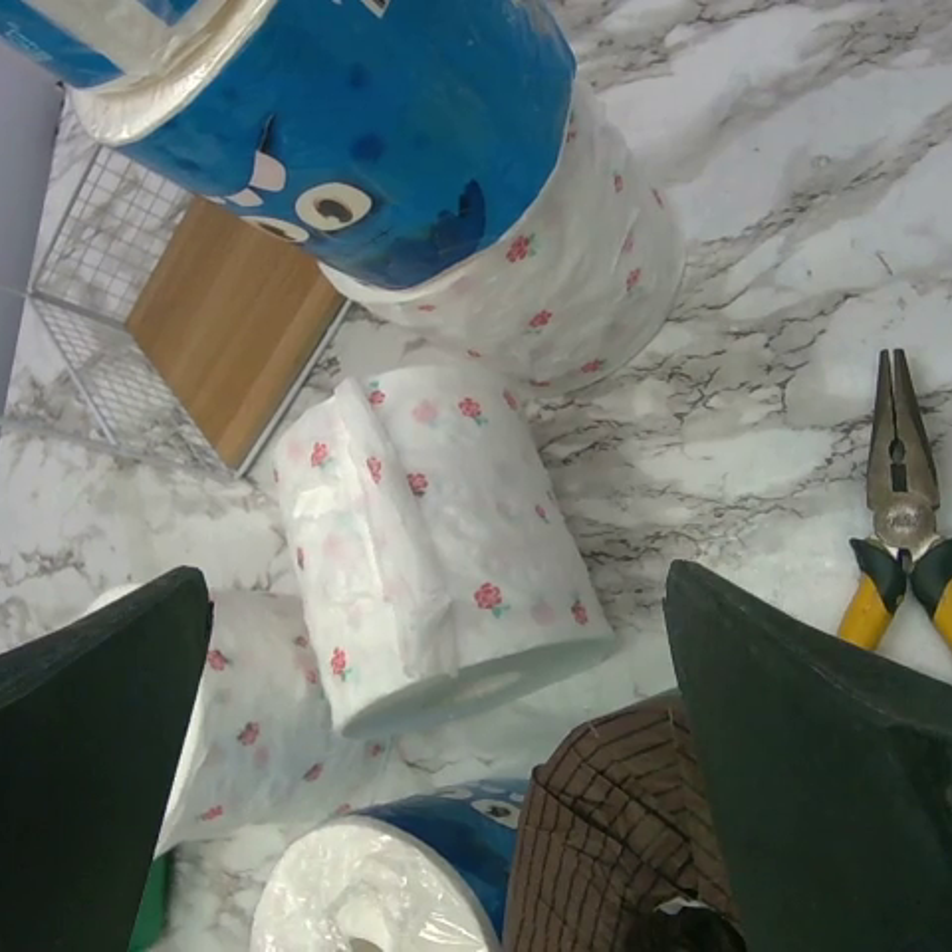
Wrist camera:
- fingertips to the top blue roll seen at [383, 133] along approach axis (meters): 0.11
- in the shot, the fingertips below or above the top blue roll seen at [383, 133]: below
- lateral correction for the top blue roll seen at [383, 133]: left
